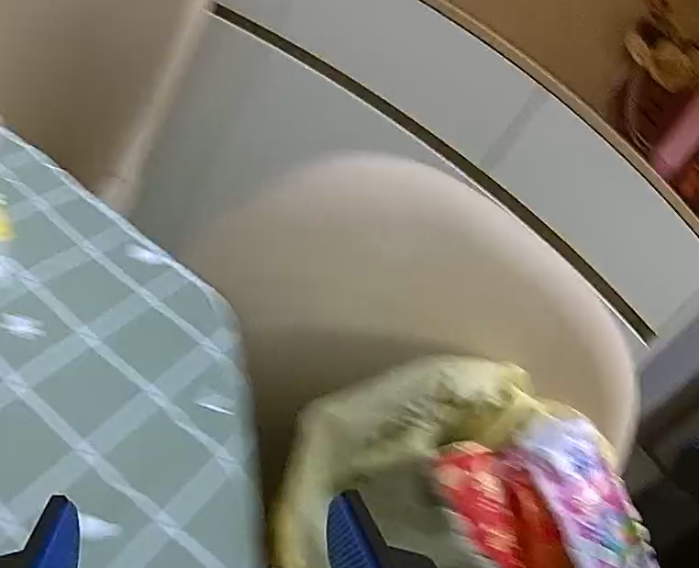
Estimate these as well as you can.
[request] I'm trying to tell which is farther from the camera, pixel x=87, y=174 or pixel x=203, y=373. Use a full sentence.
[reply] Between pixel x=87, y=174 and pixel x=203, y=373, the object deeper in the scene is pixel x=87, y=174.
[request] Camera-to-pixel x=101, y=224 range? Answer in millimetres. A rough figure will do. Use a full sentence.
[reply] Along the camera's viewing axis, pixel x=101, y=224 is 329 millimetres out.
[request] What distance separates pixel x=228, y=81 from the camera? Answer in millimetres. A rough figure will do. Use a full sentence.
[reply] Relative to the camera, pixel x=228, y=81 sits at a depth of 942 millimetres.
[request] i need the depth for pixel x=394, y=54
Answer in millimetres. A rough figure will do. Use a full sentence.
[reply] The camera sees pixel x=394, y=54 at a depth of 851 millimetres.
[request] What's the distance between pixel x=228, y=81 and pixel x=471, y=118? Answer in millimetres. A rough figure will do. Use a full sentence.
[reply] The distance from pixel x=228, y=81 to pixel x=471, y=118 is 419 millimetres.
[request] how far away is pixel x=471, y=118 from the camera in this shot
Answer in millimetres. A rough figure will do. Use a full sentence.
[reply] From where the picture was taken, pixel x=471, y=118 is about 860 millimetres away.
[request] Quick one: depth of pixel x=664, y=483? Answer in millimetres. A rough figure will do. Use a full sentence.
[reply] The distance between the camera and pixel x=664, y=483 comes out to 1639 millimetres.
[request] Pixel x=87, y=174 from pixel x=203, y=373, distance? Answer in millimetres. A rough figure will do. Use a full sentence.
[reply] In the real scene, pixel x=87, y=174 and pixel x=203, y=373 are separated by 618 millimetres, point to point.
